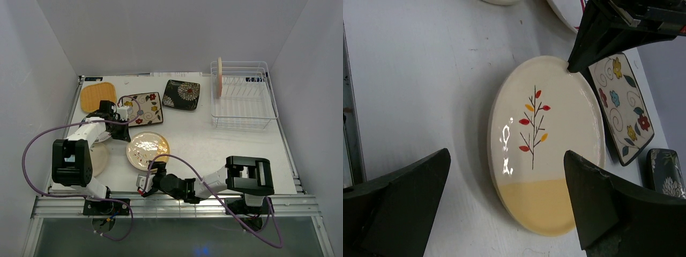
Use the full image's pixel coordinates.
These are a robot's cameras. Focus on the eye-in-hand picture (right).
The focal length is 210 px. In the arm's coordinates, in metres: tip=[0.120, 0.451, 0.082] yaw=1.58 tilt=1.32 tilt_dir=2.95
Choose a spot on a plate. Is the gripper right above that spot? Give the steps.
Plate: at (546, 144)
Going straight down, the gripper lands at: (465, 167)
Error right in the picture ≈ 0.092 m
Error up in the picture ≈ 0.037 m
Picture right, in the arm's axes = (cos(yaw), sin(yaw)) = (cos(1.58), sin(1.58)) = (-0.009, 1.000)
Picture up, in the arm's axes = (-sin(yaw), cos(yaw)) = (-1.000, -0.009)
Move = error right * picture right + error up * picture up = 0.092 * (-0.009, 1.000) + 0.037 * (-1.000, -0.009) = (-0.038, 0.092) m
Goal = tip + move = (0.120, 0.451) + (-0.038, 0.092) = (0.082, 0.543) m
Distance to move = sqrt((-0.038)^2 + 0.092^2) = 0.100 m
Lined up (within 0.02 m)? 0.100 >= 0.02, so no
